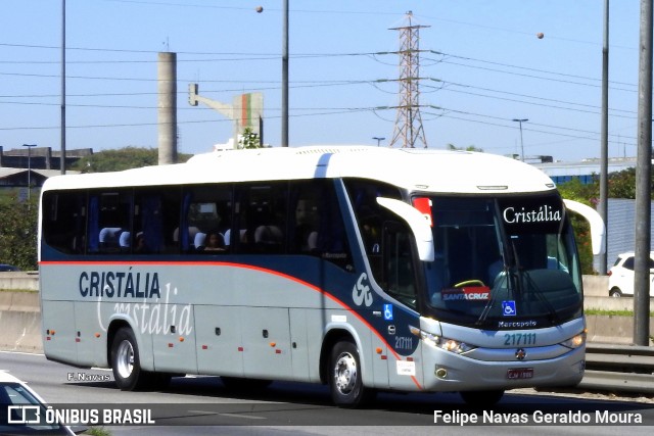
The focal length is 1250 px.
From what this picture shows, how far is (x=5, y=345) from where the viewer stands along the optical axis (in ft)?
105

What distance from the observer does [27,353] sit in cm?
3020

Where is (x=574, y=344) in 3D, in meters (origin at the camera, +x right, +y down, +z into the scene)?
(3.06, 1.57, 15.41)

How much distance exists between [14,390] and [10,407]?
0.14m

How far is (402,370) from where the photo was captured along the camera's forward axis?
15.1 meters

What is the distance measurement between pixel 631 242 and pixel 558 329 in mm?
43313

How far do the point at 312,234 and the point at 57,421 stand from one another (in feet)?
27.8

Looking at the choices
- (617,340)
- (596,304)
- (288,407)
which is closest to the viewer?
(288,407)

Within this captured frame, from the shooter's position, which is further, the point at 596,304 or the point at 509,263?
the point at 596,304

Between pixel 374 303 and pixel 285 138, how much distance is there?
16727mm

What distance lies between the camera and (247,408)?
16656mm

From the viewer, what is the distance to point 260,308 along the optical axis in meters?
17.5

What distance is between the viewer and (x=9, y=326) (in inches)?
1267

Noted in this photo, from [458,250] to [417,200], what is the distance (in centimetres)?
79

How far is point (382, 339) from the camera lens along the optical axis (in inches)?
607

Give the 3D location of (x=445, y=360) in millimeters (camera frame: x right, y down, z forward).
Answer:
(1384, 1677, 14617)

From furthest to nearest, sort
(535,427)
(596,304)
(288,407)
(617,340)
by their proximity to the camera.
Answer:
(596,304)
(617,340)
(288,407)
(535,427)

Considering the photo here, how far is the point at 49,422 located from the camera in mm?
8367

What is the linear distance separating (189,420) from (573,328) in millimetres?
4846

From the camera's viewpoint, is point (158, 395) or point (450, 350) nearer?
point (450, 350)

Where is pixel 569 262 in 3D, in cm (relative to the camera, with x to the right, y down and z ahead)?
(303, 56, 1558)

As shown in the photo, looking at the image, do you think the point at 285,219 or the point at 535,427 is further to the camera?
the point at 285,219

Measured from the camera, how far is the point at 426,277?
14.8 metres
